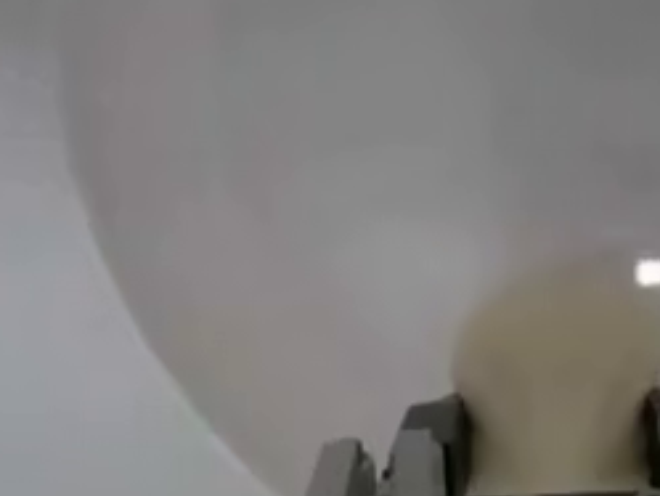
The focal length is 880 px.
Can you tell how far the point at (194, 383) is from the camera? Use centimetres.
Maybe 26.8 centimetres.
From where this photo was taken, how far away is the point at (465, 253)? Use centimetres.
I'd estimate 25.3 centimetres.
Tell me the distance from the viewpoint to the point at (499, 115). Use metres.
Approximately 0.247 metres.
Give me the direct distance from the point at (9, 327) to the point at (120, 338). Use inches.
About 1.2 inches apart.
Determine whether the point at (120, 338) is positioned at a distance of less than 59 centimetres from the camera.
yep
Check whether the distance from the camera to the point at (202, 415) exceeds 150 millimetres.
yep
